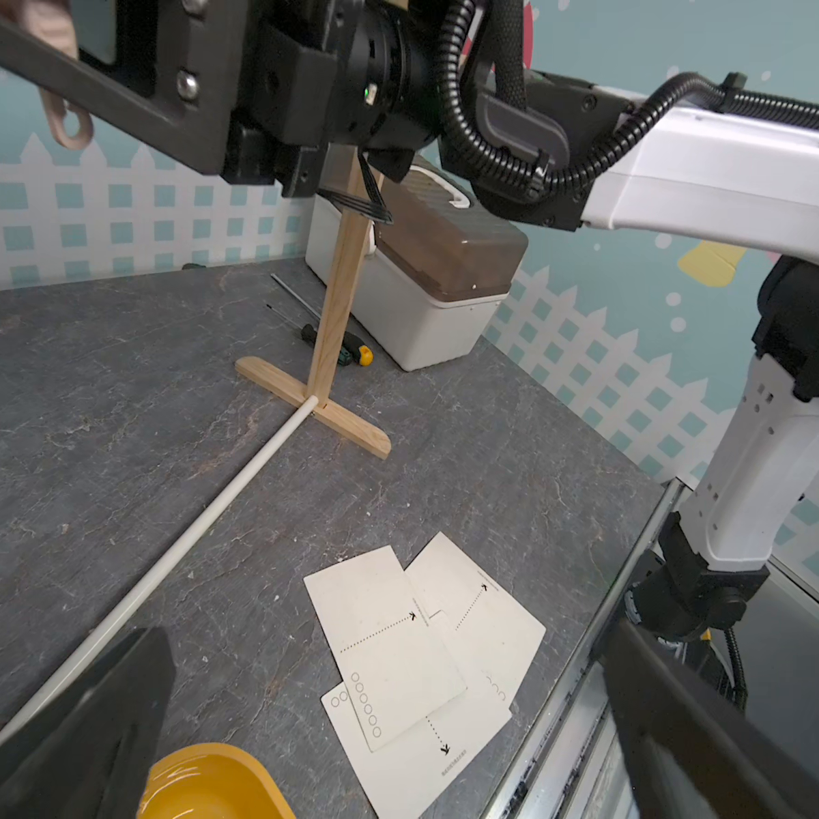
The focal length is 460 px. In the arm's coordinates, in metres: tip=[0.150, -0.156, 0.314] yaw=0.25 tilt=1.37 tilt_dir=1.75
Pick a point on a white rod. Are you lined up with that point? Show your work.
White rod: at (153, 578)
Where the gripper would land if it went straight down: below the image
Offset right in the image ≈ -0.098 m
Offset up in the image ≈ 0.156 m
Image right, in the arm's axes = (cos(yaw), sin(yaw)) = (cos(0.25), sin(0.25)) = (0.969, 0.247)
Image up, in the arm's axes = (-sin(yaw), cos(yaw)) = (-0.247, 0.969)
Move = offset right · image right + offset up · image up = -0.098 · (0.969, 0.247) + 0.156 · (-0.247, 0.969) = (-0.133, 0.127) m
Goal = tip + move = (0.150, -0.156) + (-0.133, 0.127) = (0.017, -0.029) m
Length of the move = √((-0.133)² + 0.127²) = 0.184 m
Lined up (within 0.02 m)? 0.184 ≥ 0.02, so no
